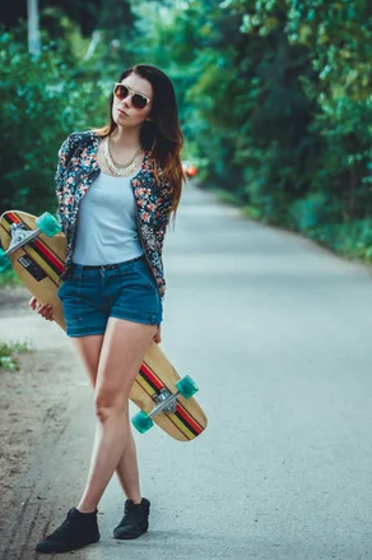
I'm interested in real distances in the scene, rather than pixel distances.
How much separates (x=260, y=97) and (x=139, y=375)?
1045 inches

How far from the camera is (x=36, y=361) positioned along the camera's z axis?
10.1 m

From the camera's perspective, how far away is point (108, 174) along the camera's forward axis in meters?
4.86

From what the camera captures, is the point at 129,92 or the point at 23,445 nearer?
the point at 129,92

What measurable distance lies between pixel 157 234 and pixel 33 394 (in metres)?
4.01

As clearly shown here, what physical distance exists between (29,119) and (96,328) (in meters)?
12.5

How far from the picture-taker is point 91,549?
4890mm

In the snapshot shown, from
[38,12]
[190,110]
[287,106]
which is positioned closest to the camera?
[38,12]

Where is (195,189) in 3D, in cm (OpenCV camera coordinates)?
(63, -593, 7629)

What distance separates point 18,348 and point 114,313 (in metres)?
5.96

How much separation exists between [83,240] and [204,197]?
5988 cm

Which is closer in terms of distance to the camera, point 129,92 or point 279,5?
point 129,92

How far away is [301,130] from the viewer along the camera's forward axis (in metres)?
31.7

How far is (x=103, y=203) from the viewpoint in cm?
482

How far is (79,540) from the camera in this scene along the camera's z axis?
487 cm

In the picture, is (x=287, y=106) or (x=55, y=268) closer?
(x=55, y=268)

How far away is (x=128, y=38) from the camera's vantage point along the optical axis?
35659 millimetres

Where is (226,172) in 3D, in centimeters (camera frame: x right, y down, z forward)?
(174, -463, 5037)

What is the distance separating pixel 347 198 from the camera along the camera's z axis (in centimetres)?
2939

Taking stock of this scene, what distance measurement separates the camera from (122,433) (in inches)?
196

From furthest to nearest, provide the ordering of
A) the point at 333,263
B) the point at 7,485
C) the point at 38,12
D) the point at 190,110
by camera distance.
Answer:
1. the point at 190,110
2. the point at 38,12
3. the point at 333,263
4. the point at 7,485

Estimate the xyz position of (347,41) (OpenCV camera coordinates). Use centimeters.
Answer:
(265, -392, 1913)

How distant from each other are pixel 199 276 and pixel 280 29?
13.4m
